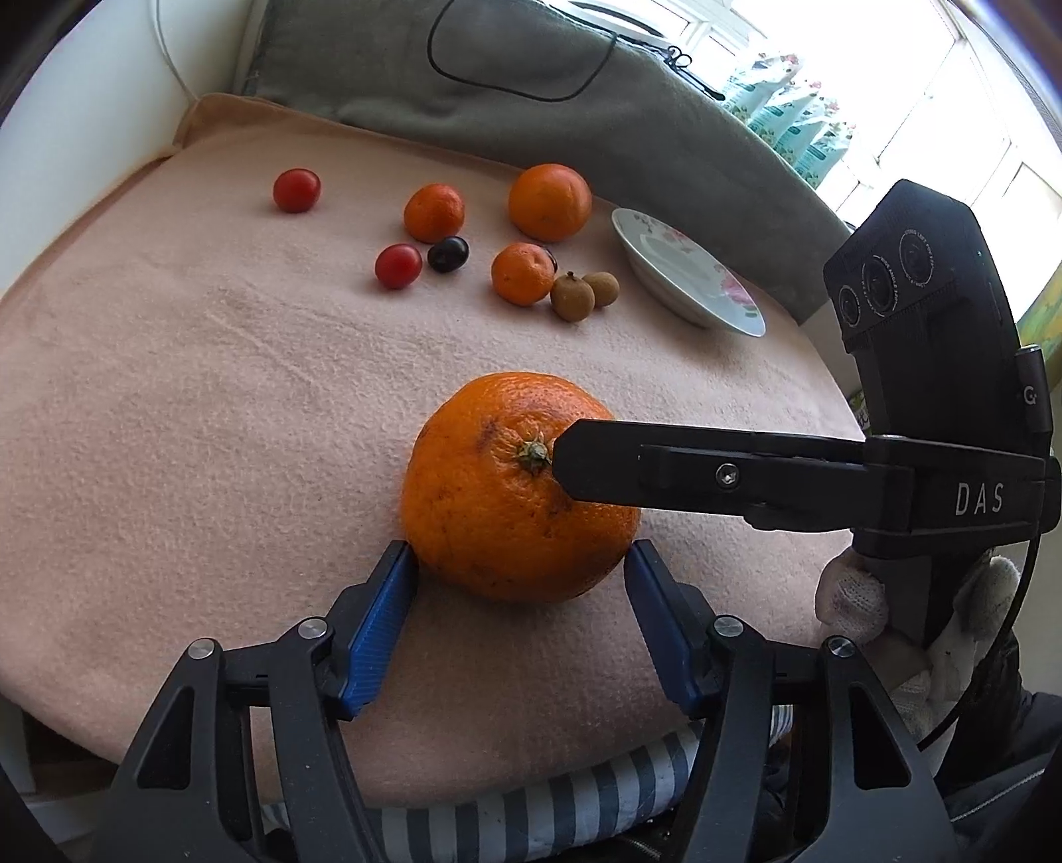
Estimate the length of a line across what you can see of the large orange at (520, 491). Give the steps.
Actual span: about 6.2 cm
Endpoints: (518, 601), (523, 372)
Span in pixels = sqrt((523 - 518)^2 + (601 - 372)^2) = 229 px
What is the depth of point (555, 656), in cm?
12.2
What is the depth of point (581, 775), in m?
0.13
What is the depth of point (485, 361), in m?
0.19
